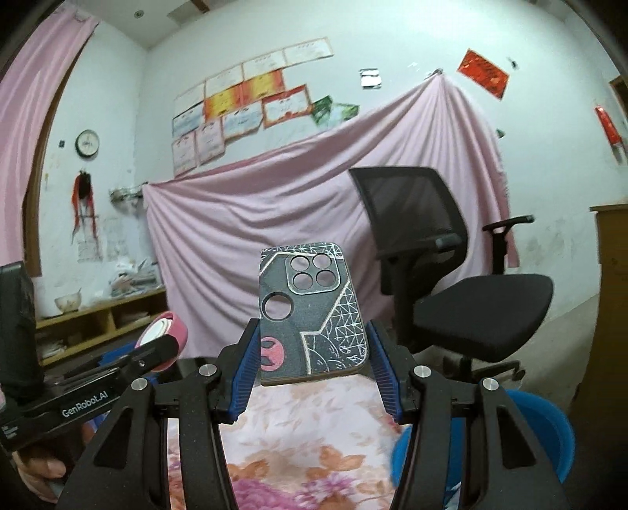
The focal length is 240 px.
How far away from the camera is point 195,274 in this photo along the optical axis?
118.5 cm

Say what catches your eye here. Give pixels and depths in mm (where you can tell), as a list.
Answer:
- blue tub (552,433)
- dark phone case (312,314): 111 mm
- black office chair (484,312): 471 mm

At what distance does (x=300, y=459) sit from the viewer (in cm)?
22.1

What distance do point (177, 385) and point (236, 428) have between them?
335 mm

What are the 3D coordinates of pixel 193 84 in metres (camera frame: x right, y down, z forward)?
(-0.846, -1.266, 1.222)

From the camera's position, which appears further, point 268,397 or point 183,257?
point 183,257

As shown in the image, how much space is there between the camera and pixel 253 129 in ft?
3.815

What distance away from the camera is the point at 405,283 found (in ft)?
1.727

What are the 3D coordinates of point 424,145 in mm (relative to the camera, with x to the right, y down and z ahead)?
(542, -559, 974)

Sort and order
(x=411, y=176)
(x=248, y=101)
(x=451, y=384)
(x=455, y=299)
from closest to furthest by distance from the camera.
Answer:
(x=451, y=384)
(x=455, y=299)
(x=411, y=176)
(x=248, y=101)

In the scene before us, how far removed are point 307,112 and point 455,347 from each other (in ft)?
4.023

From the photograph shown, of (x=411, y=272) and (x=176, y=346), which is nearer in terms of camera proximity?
(x=176, y=346)

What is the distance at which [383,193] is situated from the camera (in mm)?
756

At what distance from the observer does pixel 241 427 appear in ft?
1.015

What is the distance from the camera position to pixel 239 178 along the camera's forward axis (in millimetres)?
1126

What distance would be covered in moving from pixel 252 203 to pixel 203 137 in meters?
0.602

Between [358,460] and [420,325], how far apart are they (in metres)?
0.409

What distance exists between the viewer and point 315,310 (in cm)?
11.2
